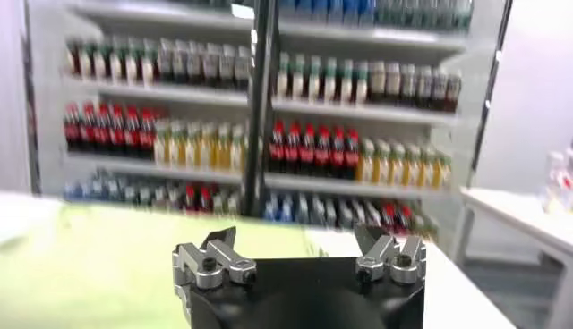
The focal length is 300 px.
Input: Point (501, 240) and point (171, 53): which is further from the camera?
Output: point (501, 240)
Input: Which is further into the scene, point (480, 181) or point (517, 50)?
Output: point (480, 181)
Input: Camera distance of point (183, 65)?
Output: 4.4 feet
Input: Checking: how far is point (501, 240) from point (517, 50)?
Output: 4.4 feet
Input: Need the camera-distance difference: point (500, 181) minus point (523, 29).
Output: 1.3 feet
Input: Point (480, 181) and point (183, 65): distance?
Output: 7.2 feet
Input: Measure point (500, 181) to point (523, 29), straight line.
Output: 3.4 feet
